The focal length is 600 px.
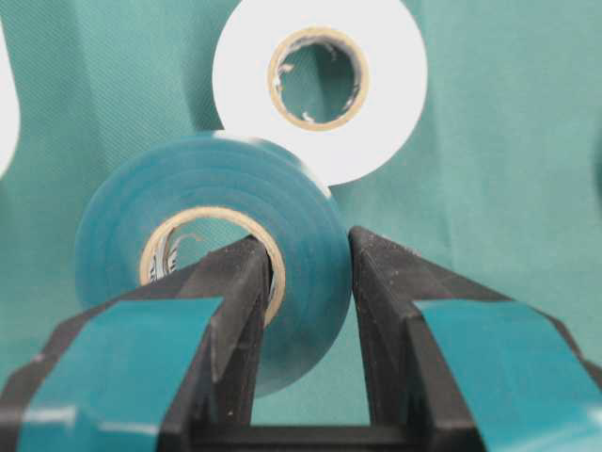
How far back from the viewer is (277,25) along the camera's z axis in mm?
215

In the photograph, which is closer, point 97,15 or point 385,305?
point 385,305

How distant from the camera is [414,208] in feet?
0.790

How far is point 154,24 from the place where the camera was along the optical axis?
23.3cm

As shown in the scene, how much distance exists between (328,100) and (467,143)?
0.187 feet

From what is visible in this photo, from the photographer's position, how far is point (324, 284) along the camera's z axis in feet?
0.461

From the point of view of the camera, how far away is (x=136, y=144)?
23.9 centimetres

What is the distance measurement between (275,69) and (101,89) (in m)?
0.071

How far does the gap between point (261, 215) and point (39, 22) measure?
0.503 ft

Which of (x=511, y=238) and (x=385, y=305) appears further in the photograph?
(x=511, y=238)

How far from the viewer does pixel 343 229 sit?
5.50 inches

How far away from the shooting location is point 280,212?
0.136 meters

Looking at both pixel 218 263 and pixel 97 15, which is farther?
pixel 97 15

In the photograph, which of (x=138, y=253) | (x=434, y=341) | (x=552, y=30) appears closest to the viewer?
(x=434, y=341)

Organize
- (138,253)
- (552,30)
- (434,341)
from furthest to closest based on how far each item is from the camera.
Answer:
(552,30)
(138,253)
(434,341)

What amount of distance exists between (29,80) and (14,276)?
79 mm

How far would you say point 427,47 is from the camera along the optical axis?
0.765 ft

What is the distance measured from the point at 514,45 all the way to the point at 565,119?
0.115ft

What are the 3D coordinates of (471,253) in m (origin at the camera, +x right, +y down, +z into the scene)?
(0.070, 0.015, 0.242)

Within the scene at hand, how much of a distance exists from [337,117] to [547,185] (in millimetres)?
88

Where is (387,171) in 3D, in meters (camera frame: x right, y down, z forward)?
(0.036, -0.017, 0.239)

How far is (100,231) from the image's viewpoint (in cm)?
13.7

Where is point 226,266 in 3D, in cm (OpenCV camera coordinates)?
(-1.4, 1.0, 11.7)
